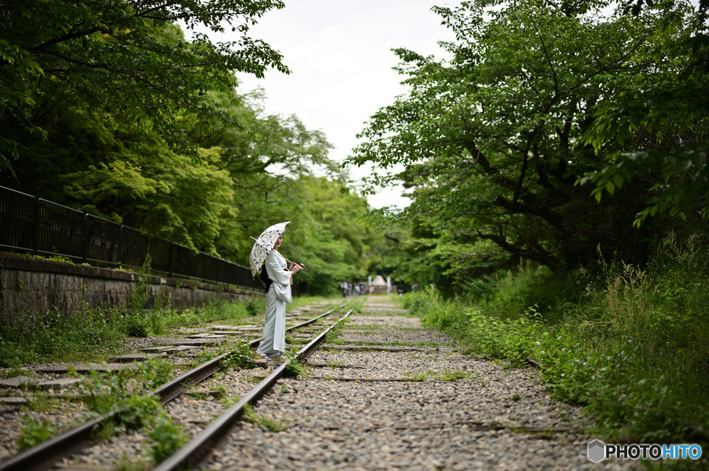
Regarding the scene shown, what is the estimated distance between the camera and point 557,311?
38.5 feet

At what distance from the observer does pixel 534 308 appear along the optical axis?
1174 centimetres

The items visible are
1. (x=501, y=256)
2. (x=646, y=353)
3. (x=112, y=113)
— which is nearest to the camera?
(x=646, y=353)

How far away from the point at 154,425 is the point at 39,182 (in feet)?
40.6

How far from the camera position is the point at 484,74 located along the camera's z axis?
12859 millimetres

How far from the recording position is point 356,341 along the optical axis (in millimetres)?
11391

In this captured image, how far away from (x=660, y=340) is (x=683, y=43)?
3724mm

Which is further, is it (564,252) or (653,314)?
(564,252)

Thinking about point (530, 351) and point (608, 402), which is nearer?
point (608, 402)

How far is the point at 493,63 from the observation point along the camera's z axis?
1299cm

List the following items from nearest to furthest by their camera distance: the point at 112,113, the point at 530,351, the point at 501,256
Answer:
the point at 530,351
the point at 112,113
the point at 501,256

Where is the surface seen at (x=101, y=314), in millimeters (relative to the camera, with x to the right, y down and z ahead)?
(-5244, 1636, 10891)

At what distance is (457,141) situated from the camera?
13.0 metres

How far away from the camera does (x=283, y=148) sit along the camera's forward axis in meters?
27.2

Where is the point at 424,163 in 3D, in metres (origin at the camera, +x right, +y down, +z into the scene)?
(2.11, -2.16, 15.79)

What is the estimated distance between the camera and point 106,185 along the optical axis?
1304cm

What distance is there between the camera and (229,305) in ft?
68.6

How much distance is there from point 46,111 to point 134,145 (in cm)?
229

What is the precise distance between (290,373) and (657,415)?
430cm

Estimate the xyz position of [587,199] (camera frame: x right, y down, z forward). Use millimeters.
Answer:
(5466, -845, 12328)

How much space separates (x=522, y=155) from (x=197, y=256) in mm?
12665

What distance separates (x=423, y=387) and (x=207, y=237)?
1407cm

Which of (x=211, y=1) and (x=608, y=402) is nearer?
(x=608, y=402)
